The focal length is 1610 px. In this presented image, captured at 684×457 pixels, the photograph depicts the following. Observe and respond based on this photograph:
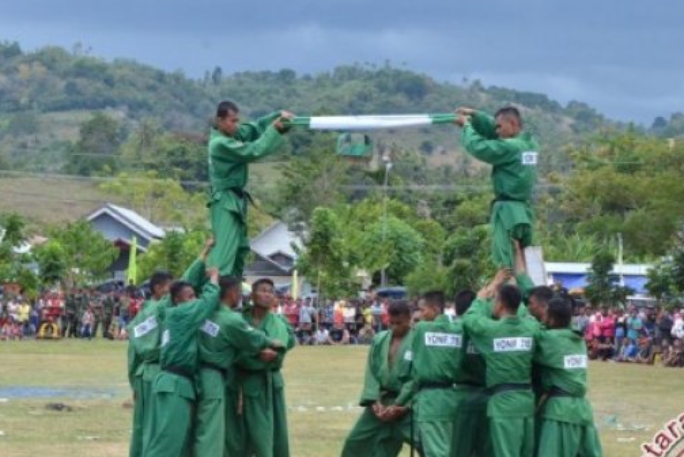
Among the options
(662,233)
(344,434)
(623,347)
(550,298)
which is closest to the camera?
(550,298)

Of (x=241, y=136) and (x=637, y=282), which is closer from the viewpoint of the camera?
(x=241, y=136)

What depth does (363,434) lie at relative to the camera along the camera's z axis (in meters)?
15.7

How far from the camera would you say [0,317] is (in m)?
51.4

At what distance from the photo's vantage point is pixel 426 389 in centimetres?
1432

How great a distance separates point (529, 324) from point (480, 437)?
141cm

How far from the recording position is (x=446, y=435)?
558 inches

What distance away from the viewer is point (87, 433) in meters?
21.7

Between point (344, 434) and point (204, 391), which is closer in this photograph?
point (204, 391)

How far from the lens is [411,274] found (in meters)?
73.9

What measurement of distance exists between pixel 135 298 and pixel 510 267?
3888 centimetres

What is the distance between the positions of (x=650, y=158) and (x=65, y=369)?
1391 inches

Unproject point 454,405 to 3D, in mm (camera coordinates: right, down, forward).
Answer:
(1007, 1583, 14312)

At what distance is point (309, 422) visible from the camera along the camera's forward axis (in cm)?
2404

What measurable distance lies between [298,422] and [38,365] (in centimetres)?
1489

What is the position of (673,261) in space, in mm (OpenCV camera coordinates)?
(11518, 1158, 55853)

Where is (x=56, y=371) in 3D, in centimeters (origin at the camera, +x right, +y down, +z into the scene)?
(-623, 313, 3492)

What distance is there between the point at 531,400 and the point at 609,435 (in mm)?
9072

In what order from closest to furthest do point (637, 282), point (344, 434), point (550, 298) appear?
1. point (550, 298)
2. point (344, 434)
3. point (637, 282)

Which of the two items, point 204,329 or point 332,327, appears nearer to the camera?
point 204,329

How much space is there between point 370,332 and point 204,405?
39.9 metres

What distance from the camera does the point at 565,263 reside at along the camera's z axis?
3129 inches

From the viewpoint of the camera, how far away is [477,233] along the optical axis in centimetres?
7044
